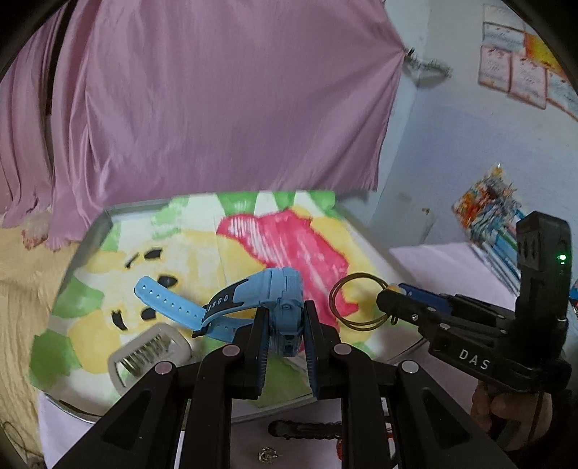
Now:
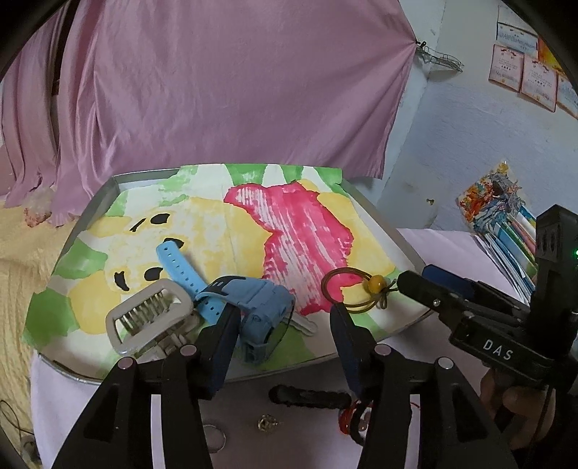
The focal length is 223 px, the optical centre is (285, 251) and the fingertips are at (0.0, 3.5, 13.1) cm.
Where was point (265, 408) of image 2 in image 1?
[265, 442]
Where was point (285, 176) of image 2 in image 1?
[277, 204]
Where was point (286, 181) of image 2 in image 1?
[278, 208]
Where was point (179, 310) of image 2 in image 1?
[178, 352]
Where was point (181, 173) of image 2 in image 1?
[172, 205]
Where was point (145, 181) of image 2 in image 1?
[138, 213]
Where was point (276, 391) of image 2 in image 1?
[275, 426]
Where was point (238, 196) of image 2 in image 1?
[231, 227]
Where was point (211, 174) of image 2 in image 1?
[202, 204]
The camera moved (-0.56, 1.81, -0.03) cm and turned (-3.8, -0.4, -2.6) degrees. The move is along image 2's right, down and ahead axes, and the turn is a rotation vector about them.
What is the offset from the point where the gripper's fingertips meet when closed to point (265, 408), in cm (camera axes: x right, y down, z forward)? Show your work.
In image 1: (265, 442)
Lens distortion: too large to triangulate
Depth ≈ 11.8 cm
Right of the camera ≈ -1.3 cm
Down from the camera ≈ 10.2 cm
Offset = (right, down, depth) - fingertips = (-1.3, 10.2, 11.8) - (0.0, 3.5, 13.1) = (-1.3, 6.7, -1.3) cm
Between the fingers? no
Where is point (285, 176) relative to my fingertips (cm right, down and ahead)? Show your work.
In image 1: (277, 204)
Lens distortion: too large to triangulate
Depth ≈ 30.0 cm
Right of the camera ≈ 0.0 cm
Down from the camera ≈ -10.5 cm
Offset = (right, down, depth) - fingertips = (0.0, -10.5, 30.0) - (0.0, 3.5, 13.1) = (0.0, -14.0, 16.9) cm
Between the fingers? no
